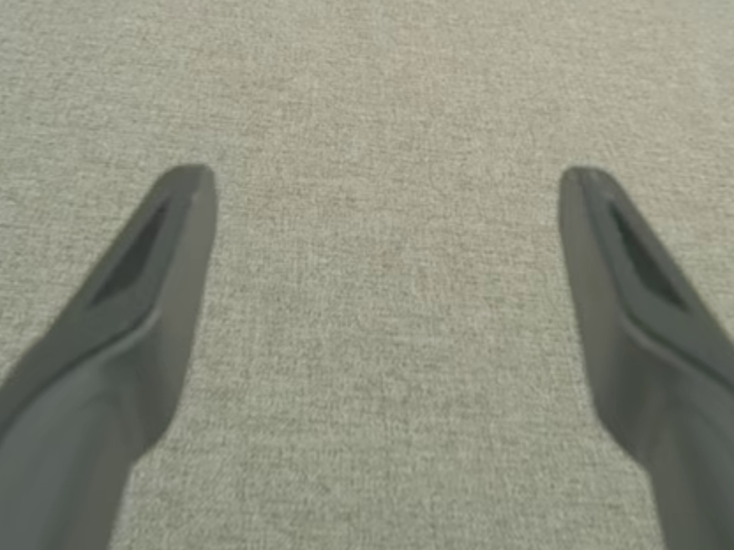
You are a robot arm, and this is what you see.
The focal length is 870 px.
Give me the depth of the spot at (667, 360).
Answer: 3.1in.
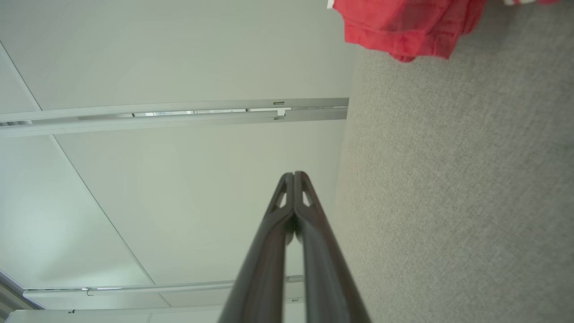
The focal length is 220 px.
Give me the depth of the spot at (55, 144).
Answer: 26.5in.
